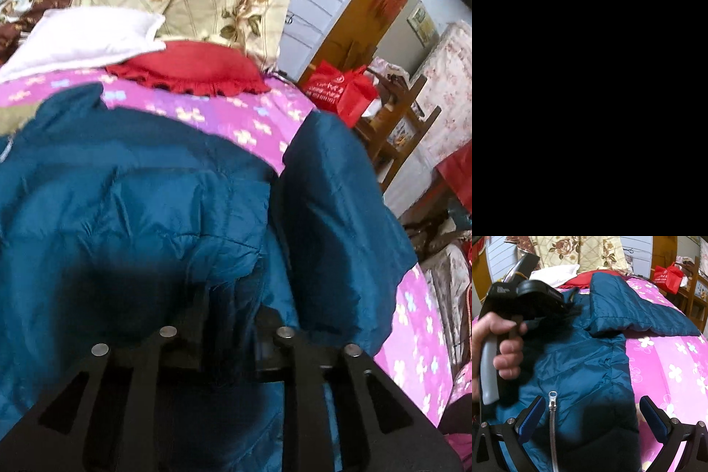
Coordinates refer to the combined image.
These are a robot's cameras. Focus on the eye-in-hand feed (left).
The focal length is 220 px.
what is distance of the sleeve at (337, 225) to the camera
Use mm. A rough figure will do.
=> Around 129 mm.
Which is the more distant of the red ruffled cushion at (192, 73) and the spot at pixel (367, 209)?
=> It would be the red ruffled cushion at (192, 73).
which is nearer, the teal quilted puffer jacket at (101, 218) or the pink flowered bedspread at (214, 113)
=> It looks like the teal quilted puffer jacket is nearer.
Could you tell me how far apart the teal quilted puffer jacket at (101, 218) and the sleeve at (337, 225) really are, in mm? A rough figure will do.
=> Around 149 mm, point to point.
